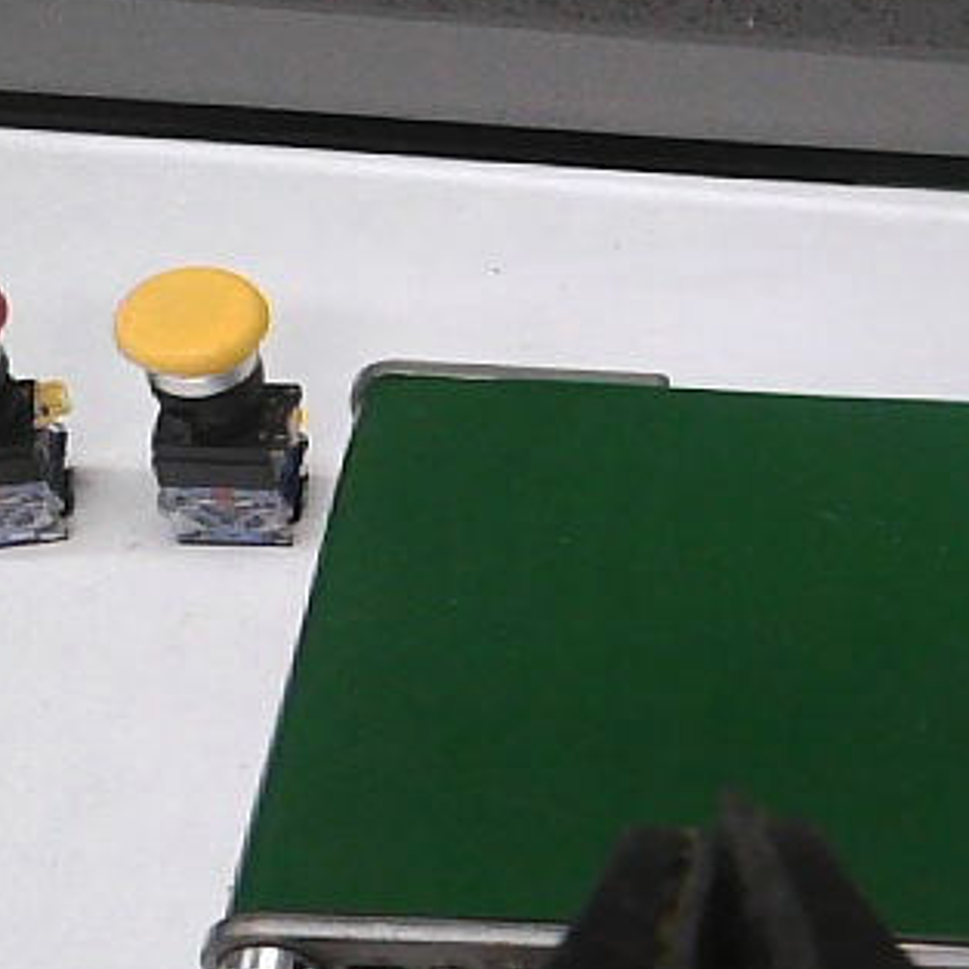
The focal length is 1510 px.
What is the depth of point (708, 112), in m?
0.543
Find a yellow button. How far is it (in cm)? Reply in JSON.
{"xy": [186, 322], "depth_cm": 38.2}
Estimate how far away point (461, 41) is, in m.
0.523
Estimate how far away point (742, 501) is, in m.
0.361
